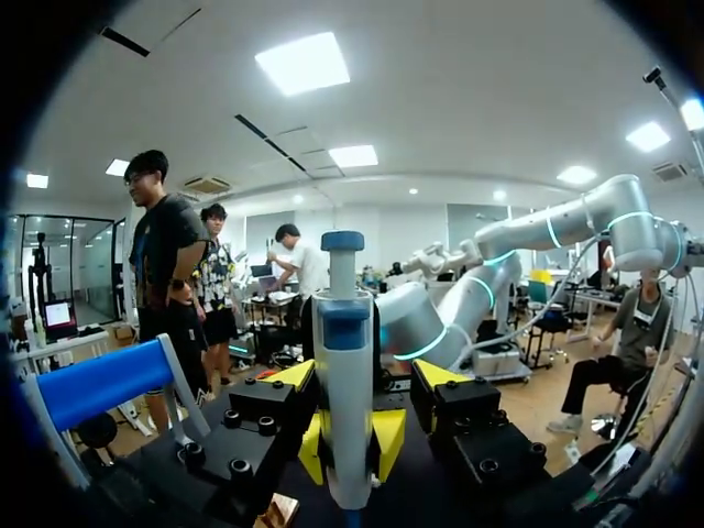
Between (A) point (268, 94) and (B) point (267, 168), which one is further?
(B) point (267, 168)

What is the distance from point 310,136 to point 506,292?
9.133 feet

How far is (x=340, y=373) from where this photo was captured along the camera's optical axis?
0.078 meters

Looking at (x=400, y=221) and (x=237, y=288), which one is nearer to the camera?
(x=237, y=288)

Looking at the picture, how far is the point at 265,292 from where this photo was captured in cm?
260.4

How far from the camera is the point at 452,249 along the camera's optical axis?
5.041 meters

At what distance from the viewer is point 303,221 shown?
5.517 m

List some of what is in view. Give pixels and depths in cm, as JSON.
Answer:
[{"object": "pipette", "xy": [343, 397], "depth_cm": 7.9}]

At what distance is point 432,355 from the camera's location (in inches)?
13.45

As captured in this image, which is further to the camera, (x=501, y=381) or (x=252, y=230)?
(x=252, y=230)

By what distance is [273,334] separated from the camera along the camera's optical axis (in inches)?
92.78

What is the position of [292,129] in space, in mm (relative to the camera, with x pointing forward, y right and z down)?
(2132, -780, -1614)

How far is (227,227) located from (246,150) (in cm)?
373.8

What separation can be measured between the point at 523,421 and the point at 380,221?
4720mm

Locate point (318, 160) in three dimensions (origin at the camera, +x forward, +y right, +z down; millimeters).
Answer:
(3038, -638, -1661)

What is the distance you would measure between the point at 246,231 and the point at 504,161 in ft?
19.801

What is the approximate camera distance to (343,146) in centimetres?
269.1

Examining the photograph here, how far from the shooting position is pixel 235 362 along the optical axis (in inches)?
92.58
